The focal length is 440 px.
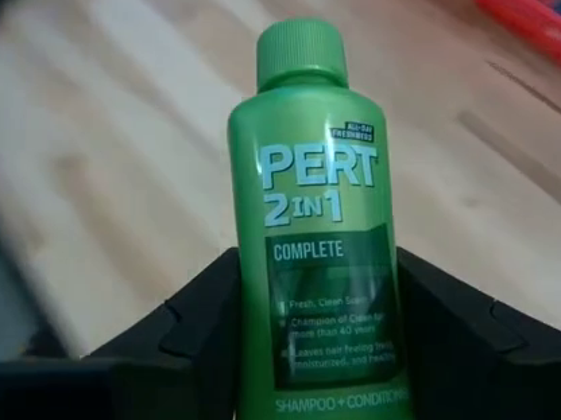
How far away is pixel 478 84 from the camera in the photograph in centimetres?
28.1

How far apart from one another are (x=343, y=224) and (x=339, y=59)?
0.035 metres

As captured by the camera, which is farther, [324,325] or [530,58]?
[530,58]

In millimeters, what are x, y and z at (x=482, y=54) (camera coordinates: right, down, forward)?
(132, -102, 284)

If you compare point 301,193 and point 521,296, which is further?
point 521,296

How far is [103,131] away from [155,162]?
0.056 meters

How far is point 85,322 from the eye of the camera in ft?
1.013

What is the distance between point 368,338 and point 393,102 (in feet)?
0.803

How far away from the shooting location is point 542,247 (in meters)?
0.254

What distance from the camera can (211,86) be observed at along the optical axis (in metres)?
0.328

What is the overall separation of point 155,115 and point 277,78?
0.269 meters

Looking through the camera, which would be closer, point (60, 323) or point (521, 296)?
point (521, 296)

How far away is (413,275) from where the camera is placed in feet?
0.285

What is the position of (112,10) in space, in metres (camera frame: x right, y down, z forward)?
(-0.142, -0.170, 0.367)

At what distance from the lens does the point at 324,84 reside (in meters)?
0.086

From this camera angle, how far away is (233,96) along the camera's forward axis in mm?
322

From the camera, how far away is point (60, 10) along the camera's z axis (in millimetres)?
379

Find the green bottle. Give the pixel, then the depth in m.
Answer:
(316, 226), 0.076 m
